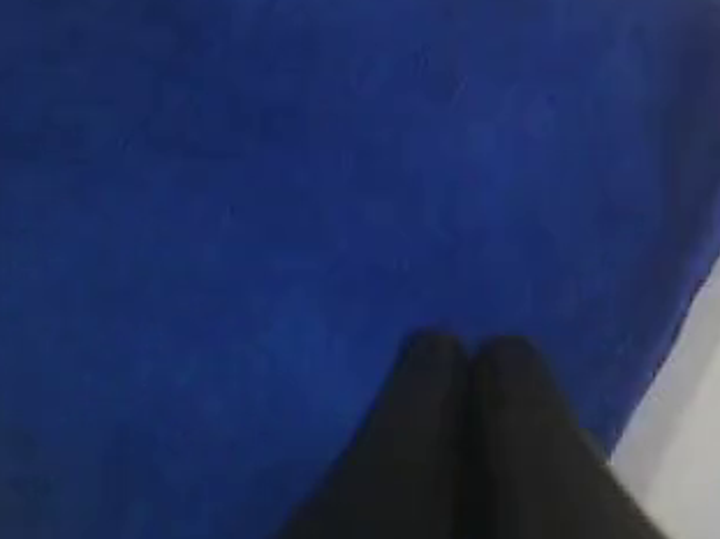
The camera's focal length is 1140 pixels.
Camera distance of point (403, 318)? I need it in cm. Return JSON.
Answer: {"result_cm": 20.9}
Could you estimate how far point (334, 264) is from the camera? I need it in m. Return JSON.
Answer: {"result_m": 0.210}
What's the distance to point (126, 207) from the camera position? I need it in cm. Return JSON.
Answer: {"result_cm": 21.3}
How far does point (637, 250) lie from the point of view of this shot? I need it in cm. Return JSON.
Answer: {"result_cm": 20.8}
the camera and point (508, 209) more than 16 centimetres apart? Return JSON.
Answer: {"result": true}
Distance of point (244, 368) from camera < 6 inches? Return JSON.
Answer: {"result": false}
